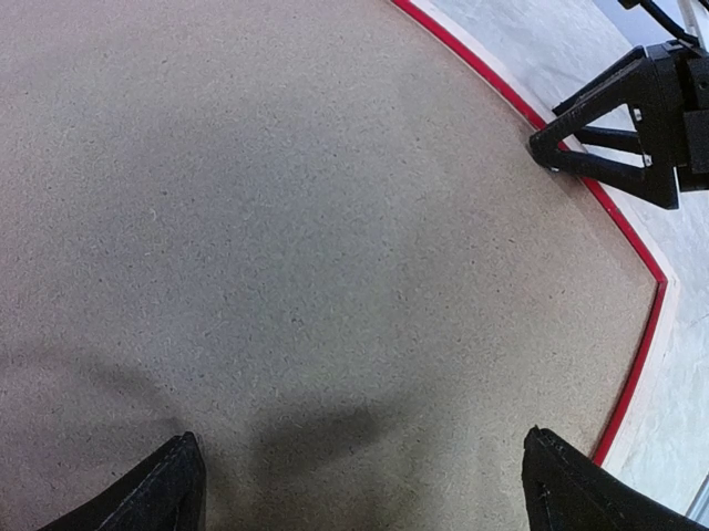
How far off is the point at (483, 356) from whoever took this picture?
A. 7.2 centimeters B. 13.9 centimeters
B
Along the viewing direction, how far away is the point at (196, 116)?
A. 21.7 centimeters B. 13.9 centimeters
B
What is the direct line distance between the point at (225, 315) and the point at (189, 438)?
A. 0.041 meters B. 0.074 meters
A
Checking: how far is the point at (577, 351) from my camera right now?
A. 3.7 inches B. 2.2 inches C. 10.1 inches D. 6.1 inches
D
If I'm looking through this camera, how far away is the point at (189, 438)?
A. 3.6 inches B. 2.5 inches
A
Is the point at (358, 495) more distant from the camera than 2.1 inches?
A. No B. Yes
B
